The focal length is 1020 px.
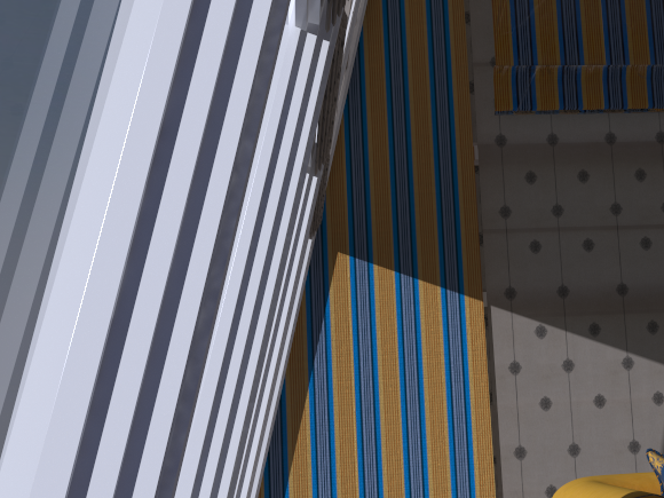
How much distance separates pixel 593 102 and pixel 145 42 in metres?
3.22

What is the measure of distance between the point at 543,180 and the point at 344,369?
5.26 feet

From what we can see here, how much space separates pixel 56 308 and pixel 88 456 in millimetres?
2337

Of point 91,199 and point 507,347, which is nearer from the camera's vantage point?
point 91,199

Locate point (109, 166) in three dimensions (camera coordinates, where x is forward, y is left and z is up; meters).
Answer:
(3.47, 0.74, 0.27)

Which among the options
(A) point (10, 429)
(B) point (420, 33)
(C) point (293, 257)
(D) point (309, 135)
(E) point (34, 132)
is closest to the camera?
(D) point (309, 135)

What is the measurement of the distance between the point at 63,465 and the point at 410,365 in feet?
15.3

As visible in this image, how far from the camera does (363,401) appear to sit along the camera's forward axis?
5.59m

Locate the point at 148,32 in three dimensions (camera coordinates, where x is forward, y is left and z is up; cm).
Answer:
(353, 62, 73)

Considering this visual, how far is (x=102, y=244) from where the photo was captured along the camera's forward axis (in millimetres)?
1104

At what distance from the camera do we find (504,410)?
564cm

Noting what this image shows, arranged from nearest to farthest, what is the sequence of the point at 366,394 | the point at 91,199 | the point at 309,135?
the point at 309,135
the point at 91,199
the point at 366,394

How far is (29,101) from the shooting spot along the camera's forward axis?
21817 millimetres

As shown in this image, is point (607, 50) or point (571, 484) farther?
point (607, 50)

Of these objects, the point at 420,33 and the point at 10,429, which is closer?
the point at 10,429

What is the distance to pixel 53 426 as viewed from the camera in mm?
1069

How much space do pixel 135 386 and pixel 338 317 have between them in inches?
181

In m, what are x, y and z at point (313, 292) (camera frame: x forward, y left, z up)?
(5.69, 0.10, -0.24)

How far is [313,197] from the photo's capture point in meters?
4.24

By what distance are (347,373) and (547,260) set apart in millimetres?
1331

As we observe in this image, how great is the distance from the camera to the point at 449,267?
5.74 m

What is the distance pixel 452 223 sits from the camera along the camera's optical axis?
228 inches

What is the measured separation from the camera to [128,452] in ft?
3.57
